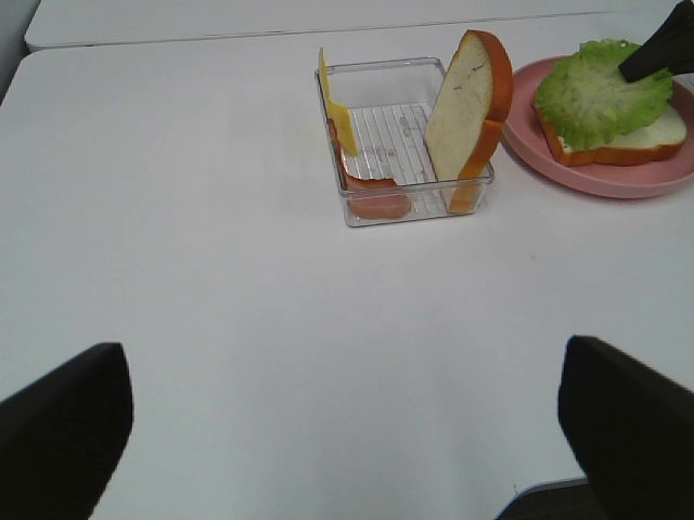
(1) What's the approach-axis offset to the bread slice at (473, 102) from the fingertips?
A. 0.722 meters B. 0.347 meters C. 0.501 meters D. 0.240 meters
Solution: B
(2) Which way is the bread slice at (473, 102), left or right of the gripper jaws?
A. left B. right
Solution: B
